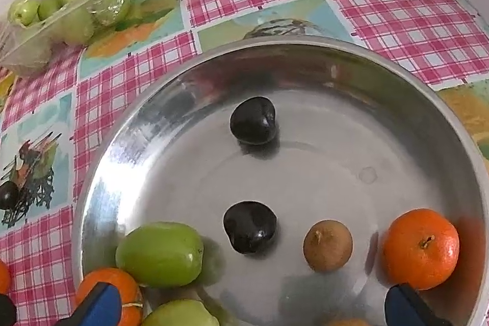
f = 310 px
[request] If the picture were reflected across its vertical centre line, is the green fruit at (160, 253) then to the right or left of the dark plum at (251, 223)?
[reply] right
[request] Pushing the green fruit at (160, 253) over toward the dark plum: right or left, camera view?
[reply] right
